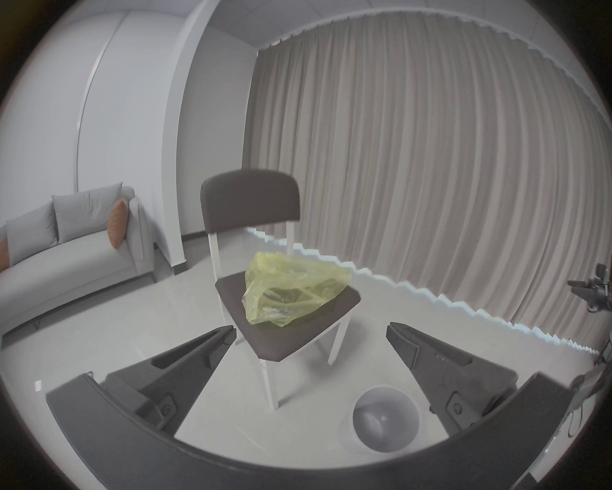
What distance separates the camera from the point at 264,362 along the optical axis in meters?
0.331

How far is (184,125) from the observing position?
1327 mm

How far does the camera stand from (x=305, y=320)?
1.332 feet

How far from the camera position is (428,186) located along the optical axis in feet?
3.562

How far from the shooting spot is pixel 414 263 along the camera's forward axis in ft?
4.309

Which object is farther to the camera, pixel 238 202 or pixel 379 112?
pixel 379 112

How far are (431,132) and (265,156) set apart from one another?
1.792 metres

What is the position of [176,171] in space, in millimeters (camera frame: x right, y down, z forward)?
(-1462, -836, 1459)

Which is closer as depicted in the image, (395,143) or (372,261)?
(395,143)

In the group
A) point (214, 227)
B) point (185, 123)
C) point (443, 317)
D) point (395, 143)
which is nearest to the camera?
point (214, 227)

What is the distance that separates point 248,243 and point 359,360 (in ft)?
5.556

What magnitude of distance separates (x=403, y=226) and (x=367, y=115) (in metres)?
1.039

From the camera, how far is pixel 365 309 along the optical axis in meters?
1.080

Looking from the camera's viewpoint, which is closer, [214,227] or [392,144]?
[214,227]

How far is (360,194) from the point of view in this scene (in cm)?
144.0

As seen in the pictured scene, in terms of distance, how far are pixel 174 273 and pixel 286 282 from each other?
4.304 ft

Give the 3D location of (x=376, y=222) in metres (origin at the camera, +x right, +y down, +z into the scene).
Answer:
(0.632, -0.214, 1.421)

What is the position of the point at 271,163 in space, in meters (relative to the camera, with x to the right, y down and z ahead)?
(-0.426, -1.004, 1.855)

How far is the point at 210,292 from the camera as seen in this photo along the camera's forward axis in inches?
42.10

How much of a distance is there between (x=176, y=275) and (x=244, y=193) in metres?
1.190

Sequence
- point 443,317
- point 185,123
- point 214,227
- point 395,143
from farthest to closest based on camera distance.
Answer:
point 185,123 → point 395,143 → point 443,317 → point 214,227

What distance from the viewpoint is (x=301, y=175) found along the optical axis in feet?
5.596

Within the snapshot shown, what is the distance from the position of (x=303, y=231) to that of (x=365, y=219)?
708 mm
